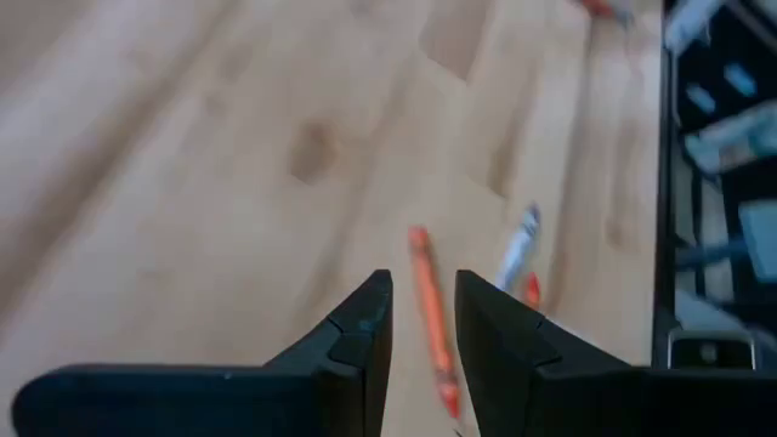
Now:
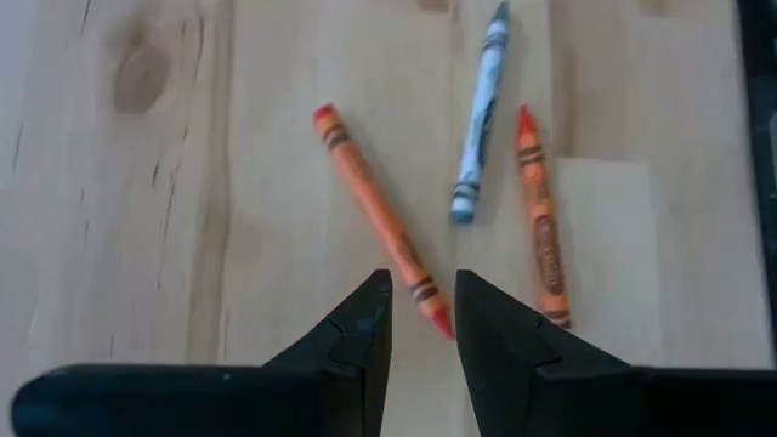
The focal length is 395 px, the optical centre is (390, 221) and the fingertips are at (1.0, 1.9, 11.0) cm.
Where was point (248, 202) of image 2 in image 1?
[350, 272]
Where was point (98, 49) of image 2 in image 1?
[296, 133]
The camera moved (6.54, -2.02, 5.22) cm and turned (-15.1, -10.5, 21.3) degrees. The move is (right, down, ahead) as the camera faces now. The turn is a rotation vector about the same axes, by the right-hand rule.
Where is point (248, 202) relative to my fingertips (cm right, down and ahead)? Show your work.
Same point in image 1: (350, 272)
Lens distortion: small
Without the rotation = (350, 272) rotated by (15.1, 10.5, -21.3) degrees = (423, 167)
Disparity in x = 423 - 248 = 175 px
Pixels from centre = 423 - 390 = 33 px
Depth = (focal length × move right - pixels from centre × move ahead) / disparity = (395 × 6.54 - 33 × 5.22) / 175 = (2583.3 - 172.26) / 175 = 2411.04 / 175 = 13.8 cm
Right of the camera = (x - centre x) × depth / focal length = (248 - 390) × 13.8 / 395 = -5.0 cm
Down from the camera = (y - centre y) × depth / focal length = (202 - 221) × 13.8 / 395 = -0.7 cm
Offset = (right, down, depth) - fingertips = (-5.0, -0.7, 13.8) - (1.0, 1.9, 11.0) = (-6.0, -2.6, 2.8) cm
Between the fingers? no
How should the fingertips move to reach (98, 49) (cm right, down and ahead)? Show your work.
Same point in image 1: (296, 133)
Lens distortion: small
Without the rotation = (296, 133) rotated by (15.1, 10.5, -21.3) degrees = (318, 52)
Disparity in x = 318 - 98 = 220 px
Pixels from centre = 318 - 390 = -72 px
Depth = (focal length × move right - pixels from centre × move ahead) / disparity = (395 × 6.54 - (-72) × 5.22) / 220 = (2583.3 - (-375.84)) / 220 = 2959.14 / 220 = 13.5 cm
Right of the camera ≈ -10.1 cm
Down from the camera ≈ -6.0 cm
Offset = (right, down, depth) - fingertips = (-10.1, -6.0, 13.5) - (1.0, 1.9, 11.0) = (-11.1, -7.9, 2.5) cm
Between the fingers? no
